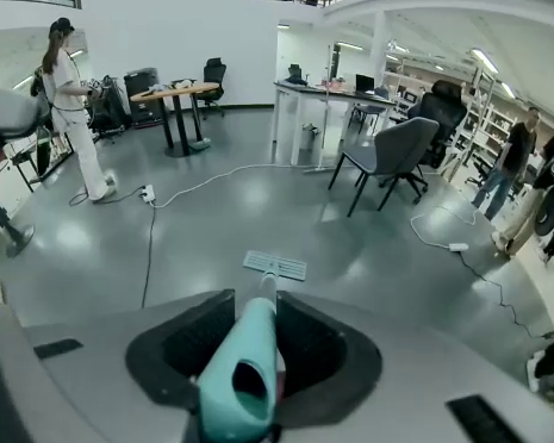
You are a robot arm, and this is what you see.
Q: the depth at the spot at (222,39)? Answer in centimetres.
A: 197.2 centimetres.
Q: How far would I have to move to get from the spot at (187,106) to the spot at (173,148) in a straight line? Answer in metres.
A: 1.510 metres.
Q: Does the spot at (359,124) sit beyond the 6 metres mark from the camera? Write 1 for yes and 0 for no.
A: 0
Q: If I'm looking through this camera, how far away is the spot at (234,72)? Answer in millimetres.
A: 2419 millimetres.
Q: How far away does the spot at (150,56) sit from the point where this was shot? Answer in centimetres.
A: 178.9 centimetres.
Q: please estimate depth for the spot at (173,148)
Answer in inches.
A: 72.4 inches.
